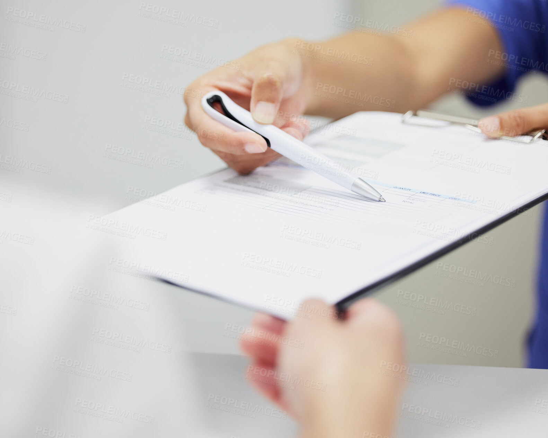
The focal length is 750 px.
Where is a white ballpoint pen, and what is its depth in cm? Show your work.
Position in the image: (285, 143)
Endpoints: (203, 97), (384, 201)
Size in pixels = √((384 − 203)² + (201 − 97)²) = 209 px
Actual size ≈ 12.8 cm
Distance from the camera = focal length × actual size / size in pixels = 750 × 12.8 / 209 = 45.9 cm
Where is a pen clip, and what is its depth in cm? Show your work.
Position in the image: (227, 113)
Endpoints: (204, 96), (270, 143)
Size in pixels = √((270 − 204)² + (143 − 96)²) = 81 px
Actual size ≈ 5.3 cm
Distance from the camera = focal length × actual size / size in pixels = 750 × 5.3 / 81 = 49.1 cm
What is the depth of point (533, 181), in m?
0.44
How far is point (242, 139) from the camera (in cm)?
46.8
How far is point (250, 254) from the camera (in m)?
0.38
